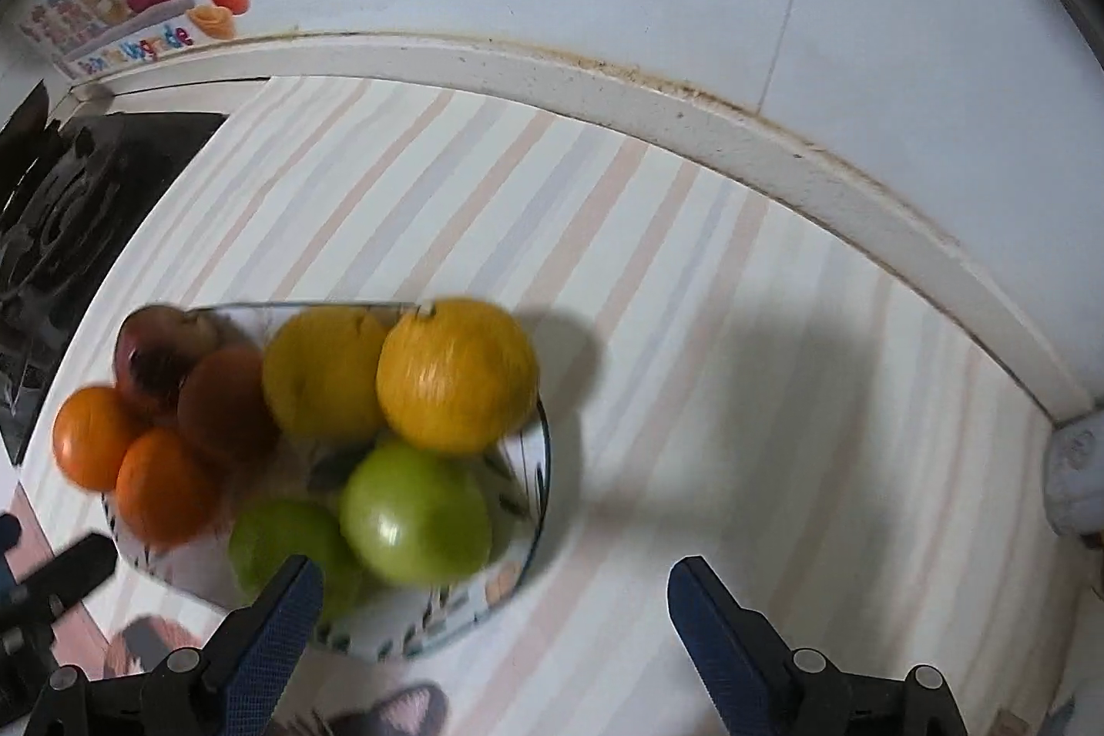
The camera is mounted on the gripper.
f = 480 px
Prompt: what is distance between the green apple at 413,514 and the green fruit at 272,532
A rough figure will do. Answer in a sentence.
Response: The estimated distance from the green fruit at 272,532 to the green apple at 413,514 is 0.06m.

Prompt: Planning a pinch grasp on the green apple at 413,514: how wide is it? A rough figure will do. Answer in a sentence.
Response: For the green apple at 413,514, the width is 0.06m.

